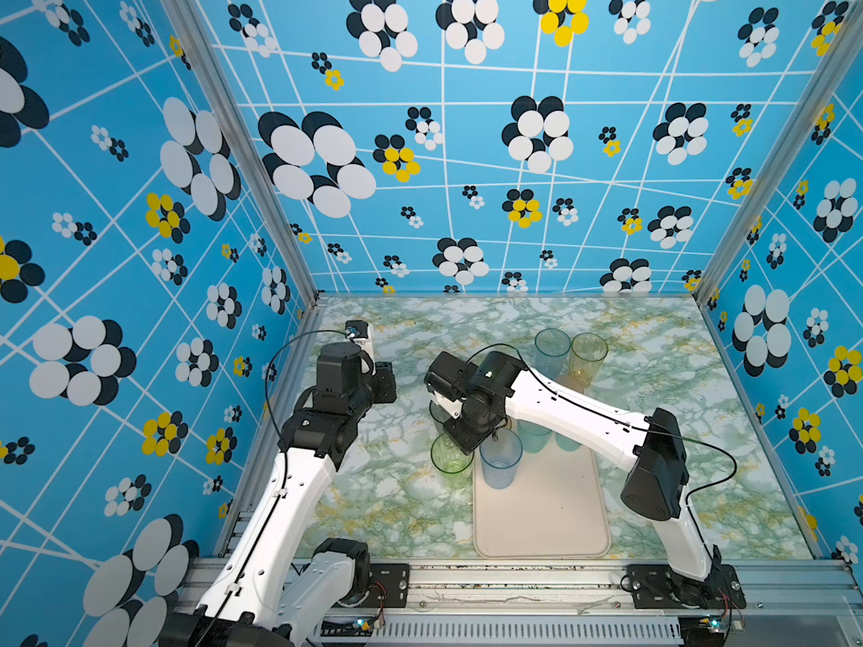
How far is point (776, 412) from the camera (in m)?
0.955
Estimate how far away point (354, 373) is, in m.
0.587
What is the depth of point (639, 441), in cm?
49.2
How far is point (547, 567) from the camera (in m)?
0.786
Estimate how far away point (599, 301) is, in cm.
122.2
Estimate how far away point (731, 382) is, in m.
1.061
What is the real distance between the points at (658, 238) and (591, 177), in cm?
28.0
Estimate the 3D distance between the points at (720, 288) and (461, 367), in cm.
92.5
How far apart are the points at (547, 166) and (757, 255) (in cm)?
58.1
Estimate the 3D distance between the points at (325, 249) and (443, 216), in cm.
35.7
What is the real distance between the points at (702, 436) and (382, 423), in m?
0.748
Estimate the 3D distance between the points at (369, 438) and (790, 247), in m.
1.046
